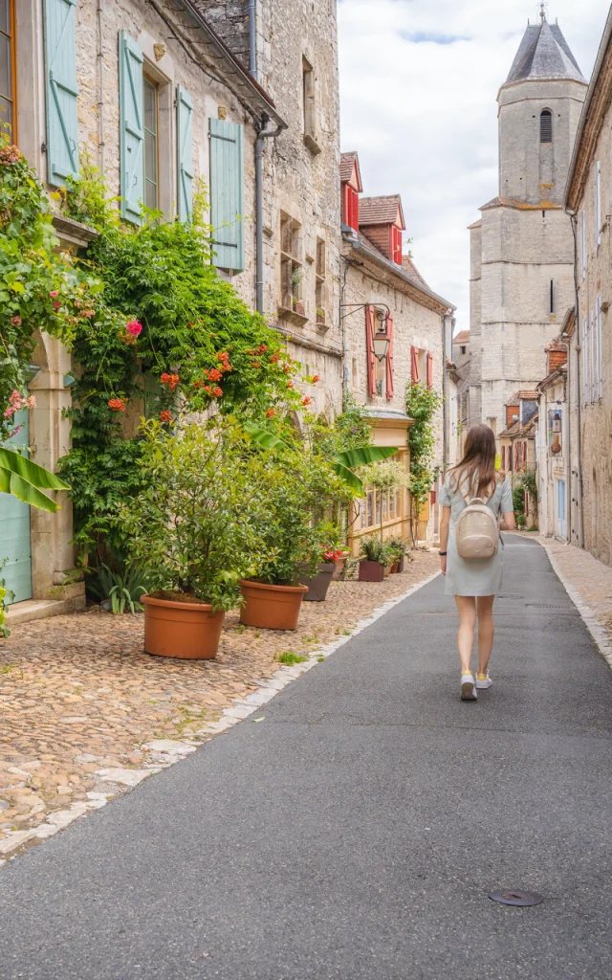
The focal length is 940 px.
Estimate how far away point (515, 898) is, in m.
2.90
